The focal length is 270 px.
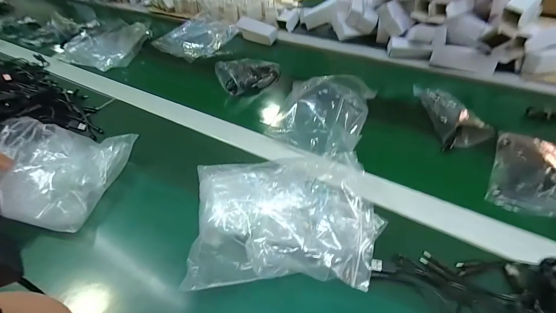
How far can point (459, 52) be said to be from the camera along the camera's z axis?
26.25 inches

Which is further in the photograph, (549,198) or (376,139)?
(376,139)

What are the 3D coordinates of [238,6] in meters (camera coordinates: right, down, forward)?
(-0.132, -0.505, 0.915)

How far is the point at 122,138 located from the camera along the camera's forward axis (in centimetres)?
48.1

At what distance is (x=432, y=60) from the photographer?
26.74 inches

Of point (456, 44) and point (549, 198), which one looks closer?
point (549, 198)

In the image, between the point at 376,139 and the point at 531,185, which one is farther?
the point at 376,139

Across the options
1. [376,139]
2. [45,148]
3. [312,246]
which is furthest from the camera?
[376,139]

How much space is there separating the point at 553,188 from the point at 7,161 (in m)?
0.828

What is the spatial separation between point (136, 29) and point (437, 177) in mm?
936

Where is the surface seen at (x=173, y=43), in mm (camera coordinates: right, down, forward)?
(-324, -349, 845)

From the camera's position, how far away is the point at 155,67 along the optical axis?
0.941 meters

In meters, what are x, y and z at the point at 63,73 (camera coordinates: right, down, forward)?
(-0.576, -0.223, 0.732)

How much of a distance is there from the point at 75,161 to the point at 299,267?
0.378 metres

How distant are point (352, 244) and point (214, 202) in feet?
0.570

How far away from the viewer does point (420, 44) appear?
687mm

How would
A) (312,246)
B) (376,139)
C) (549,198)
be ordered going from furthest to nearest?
(376,139), (549,198), (312,246)

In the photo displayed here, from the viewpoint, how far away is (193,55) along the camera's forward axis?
2.652 ft

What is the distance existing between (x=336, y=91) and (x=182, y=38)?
57.3 cm

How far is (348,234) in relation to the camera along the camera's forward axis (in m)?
0.326

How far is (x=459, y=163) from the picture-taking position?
526mm

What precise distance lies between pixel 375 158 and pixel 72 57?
908mm

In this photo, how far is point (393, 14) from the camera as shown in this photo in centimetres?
74.8
